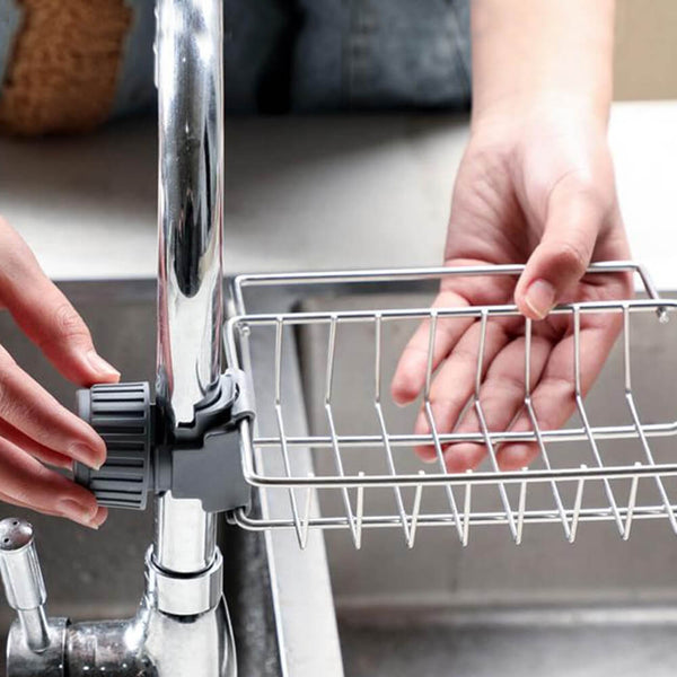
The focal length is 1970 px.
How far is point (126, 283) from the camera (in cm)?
110.4
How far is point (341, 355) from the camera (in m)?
1.11
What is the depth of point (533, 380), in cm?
98.1
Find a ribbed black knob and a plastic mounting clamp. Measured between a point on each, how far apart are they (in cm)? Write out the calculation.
Ribbed black knob: at (121, 442), depth: about 76.9 cm
Plastic mounting clamp: at (167, 446), depth: about 77.7 cm
Offset in the image plane: about 1.8 cm
Depth offset = 77.7 - 76.9 = 0.8 cm
Total distance = sqrt(offset in the image plane^2 + depth offset^2) = sqrt(1.8^2 + 0.8^2) = 2.0 cm
